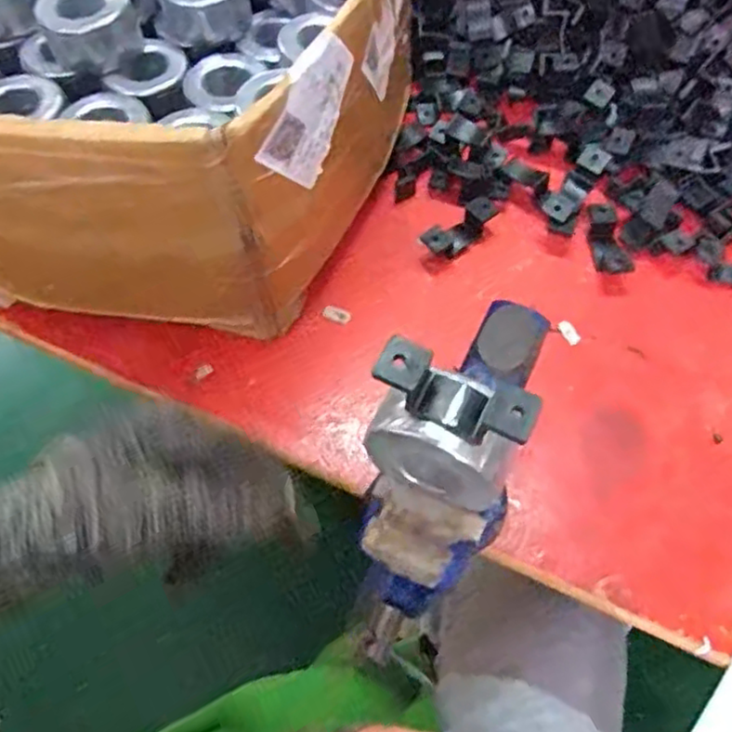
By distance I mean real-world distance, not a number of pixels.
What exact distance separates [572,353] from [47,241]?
337 mm

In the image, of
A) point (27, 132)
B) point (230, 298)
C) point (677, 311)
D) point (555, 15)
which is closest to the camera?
point (27, 132)

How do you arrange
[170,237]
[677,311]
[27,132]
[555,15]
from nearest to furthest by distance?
[27,132]
[170,237]
[677,311]
[555,15]

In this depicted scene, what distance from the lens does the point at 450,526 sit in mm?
301

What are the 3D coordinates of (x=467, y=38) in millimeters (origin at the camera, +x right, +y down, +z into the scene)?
(86, -276, 544)

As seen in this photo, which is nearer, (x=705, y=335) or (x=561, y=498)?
(x=561, y=498)

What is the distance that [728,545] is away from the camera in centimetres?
38.5

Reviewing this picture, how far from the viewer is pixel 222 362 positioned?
45.6 cm

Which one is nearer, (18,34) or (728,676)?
(728,676)

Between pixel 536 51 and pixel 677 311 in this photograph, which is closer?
pixel 677 311

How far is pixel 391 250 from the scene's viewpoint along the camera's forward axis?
0.500 meters

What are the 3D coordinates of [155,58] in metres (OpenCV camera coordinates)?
(-0.157, -0.231, 0.503)

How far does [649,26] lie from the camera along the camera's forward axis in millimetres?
511

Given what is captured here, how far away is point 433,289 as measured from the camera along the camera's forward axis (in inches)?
19.03

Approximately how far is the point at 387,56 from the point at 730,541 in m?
0.376

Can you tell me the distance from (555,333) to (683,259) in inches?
4.86

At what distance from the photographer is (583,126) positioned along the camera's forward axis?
20.53 inches

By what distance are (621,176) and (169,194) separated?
34.6cm

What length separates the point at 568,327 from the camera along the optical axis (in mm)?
458

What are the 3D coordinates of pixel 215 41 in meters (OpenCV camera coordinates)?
(-0.115, -0.250, 0.511)

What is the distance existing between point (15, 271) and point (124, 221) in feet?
0.371

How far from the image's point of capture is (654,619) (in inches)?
14.43

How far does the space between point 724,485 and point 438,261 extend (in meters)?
0.244
